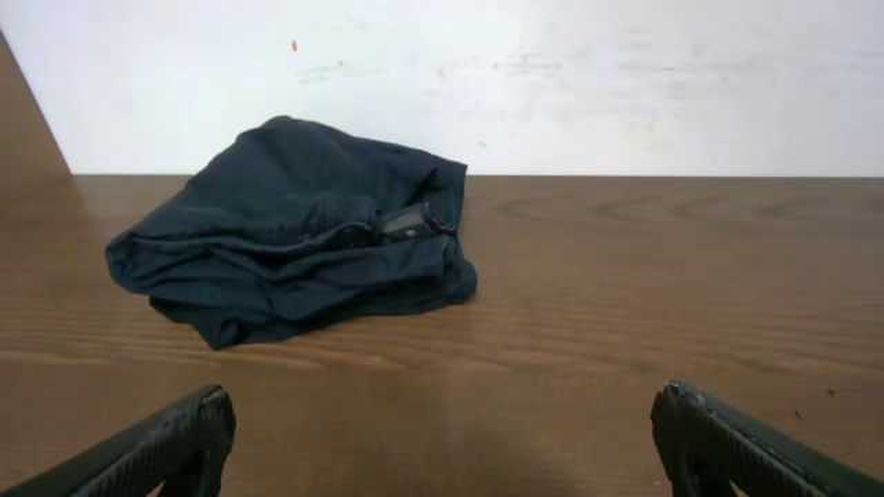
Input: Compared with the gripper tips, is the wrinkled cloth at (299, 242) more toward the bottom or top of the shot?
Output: top
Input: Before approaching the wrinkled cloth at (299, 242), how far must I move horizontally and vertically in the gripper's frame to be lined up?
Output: left: 0.103 m, down: 0.063 m
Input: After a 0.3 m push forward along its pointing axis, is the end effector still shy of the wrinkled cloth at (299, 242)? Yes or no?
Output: no
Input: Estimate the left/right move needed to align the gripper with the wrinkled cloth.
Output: left: 0.103 m
